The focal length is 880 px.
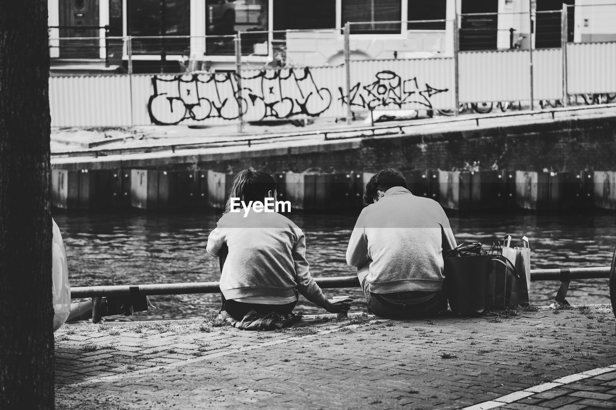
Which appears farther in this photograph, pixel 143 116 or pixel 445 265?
pixel 143 116

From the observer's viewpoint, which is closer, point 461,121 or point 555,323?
point 555,323

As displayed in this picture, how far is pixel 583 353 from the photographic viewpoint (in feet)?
18.9

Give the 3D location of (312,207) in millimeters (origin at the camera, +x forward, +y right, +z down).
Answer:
(21141, 98, 58)

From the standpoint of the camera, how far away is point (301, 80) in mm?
23203

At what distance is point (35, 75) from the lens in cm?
388

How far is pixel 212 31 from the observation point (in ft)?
90.6

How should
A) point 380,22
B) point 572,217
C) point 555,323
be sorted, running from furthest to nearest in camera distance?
point 380,22
point 572,217
point 555,323

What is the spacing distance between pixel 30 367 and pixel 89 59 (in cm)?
2270

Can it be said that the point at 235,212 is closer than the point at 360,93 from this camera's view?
Yes

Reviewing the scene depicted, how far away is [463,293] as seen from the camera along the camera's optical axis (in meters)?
7.04

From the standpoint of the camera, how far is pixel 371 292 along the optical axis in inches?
278

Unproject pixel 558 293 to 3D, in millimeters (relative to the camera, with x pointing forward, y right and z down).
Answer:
(7668, 2173, 774)

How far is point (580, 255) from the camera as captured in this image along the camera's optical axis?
15578mm

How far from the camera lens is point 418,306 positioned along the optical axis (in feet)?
23.0

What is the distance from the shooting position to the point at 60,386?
16.7 ft

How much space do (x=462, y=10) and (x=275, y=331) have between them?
22.9 meters

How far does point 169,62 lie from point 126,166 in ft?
18.2

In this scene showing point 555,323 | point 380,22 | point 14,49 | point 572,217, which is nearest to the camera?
point 14,49

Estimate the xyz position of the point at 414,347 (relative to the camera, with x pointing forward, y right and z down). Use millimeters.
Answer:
(5984, 723, 970)

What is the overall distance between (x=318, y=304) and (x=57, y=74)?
64.1 feet

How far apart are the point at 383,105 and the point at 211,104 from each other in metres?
4.56

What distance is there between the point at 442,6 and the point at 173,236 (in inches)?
555
